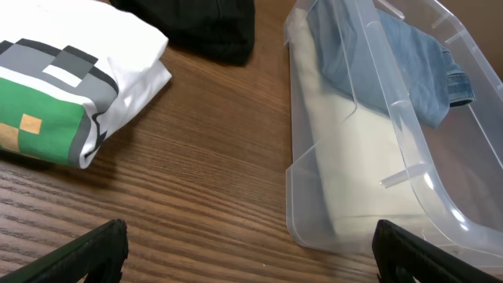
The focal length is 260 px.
Q1. Suppose the lens faces south horizontally: is the denim near <435, 78> more to the west or east of the image centre?
A1. west

Q2. Which way should the denim near <435, 78> be pushed to move it toward the middle of the photo, right or left?
A2. left

Q3. Cutting the print down the middle and keeping only the right piece, would you still have most of the container near <381, 167>?
A3. yes

Q4. To centre the container near <381, 167>, which direction would be productive to pan, left or right?
A4. right

